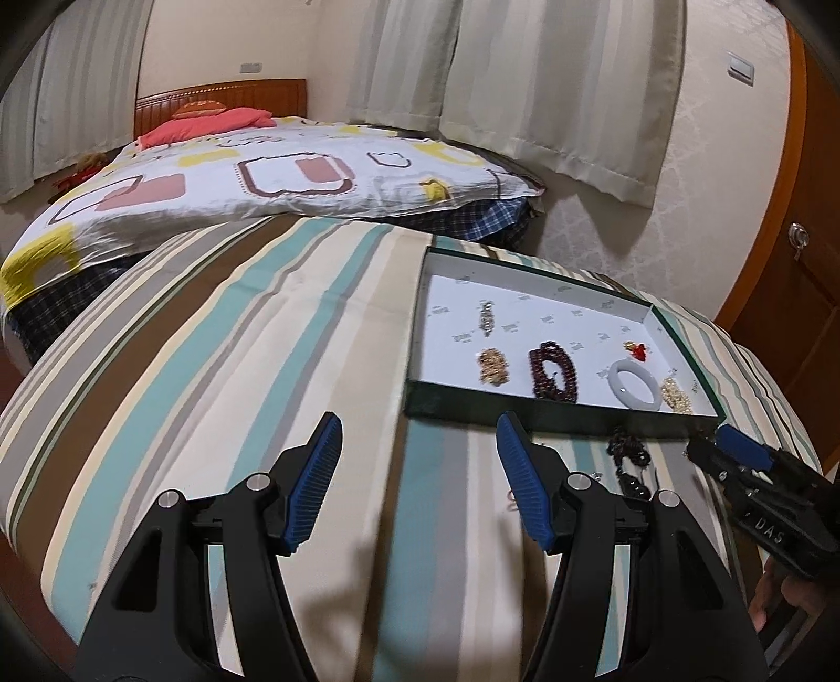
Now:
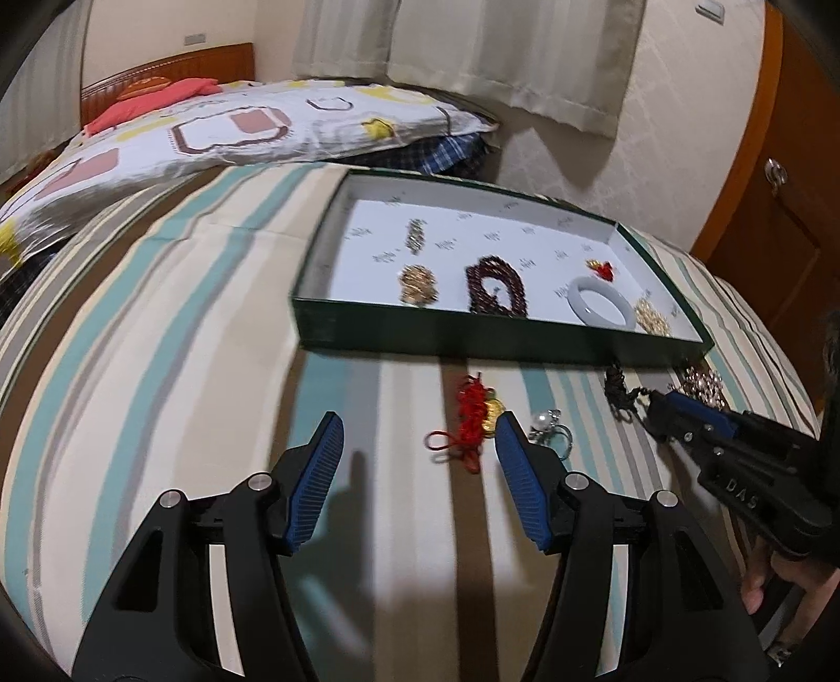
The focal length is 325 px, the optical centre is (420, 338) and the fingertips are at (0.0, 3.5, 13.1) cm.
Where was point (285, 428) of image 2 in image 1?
[395, 486]
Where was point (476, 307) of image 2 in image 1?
[539, 389]
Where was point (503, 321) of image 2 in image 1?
[561, 406]
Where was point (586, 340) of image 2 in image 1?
[623, 419]
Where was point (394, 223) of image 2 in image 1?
[467, 303]
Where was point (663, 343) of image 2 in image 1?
[682, 418]
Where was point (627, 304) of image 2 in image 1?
[656, 383]
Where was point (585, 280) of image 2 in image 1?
[623, 362]
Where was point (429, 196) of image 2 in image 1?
[495, 277]
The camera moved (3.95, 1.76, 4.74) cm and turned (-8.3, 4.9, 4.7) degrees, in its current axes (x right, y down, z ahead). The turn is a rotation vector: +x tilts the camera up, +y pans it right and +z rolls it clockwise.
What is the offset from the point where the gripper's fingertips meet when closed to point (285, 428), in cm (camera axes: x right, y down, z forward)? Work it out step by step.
In image 1: (395, 486)
Lens distortion: too large to triangulate
Depth ≈ 13.9 cm
Right of the camera ≈ -6.3 cm
Down from the camera ≈ 4.2 cm
From the fingertips = (right, down, depth) - fingertips = (-6.3, 4.2, 13.9) - (0.0, 3.5, 13.1) = (-6.3, 0.7, 0.8) cm
Between the fingers? no
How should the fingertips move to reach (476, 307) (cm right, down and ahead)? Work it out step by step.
In image 1: (539, 389)
Lens distortion: too large to triangulate
Depth ≈ 21.1 cm
Right of the camera = (x - centre x) · depth / focal length = (476 - 420) · 21.1 / 325 = 3.6 cm
Down from the camera = (y - centre y) · depth / focal length = (307 - 338) · 21.1 / 325 = -2.0 cm
From the fingertips = (right, down, depth) - fingertips = (3.6, -2.0, 21.1) - (0.0, 3.5, 13.1) = (3.6, -5.5, 8.0) cm
Between the fingers? no
